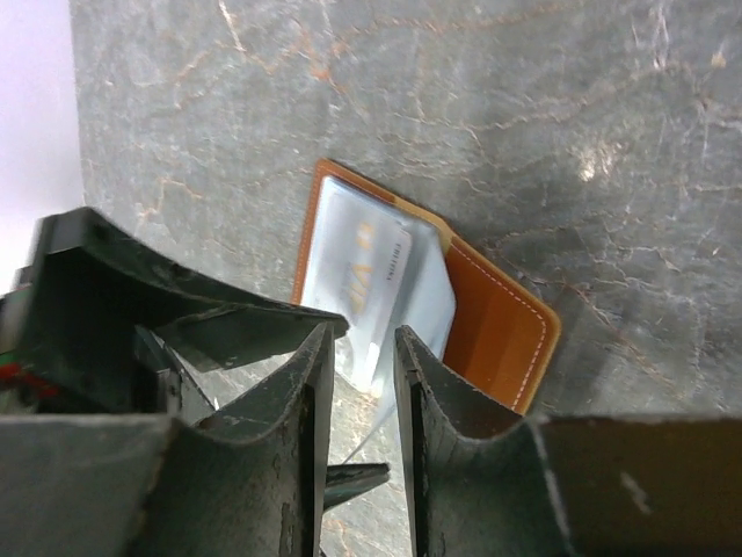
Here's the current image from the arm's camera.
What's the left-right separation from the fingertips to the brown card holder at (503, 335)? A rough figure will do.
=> Right 6 centimetres.
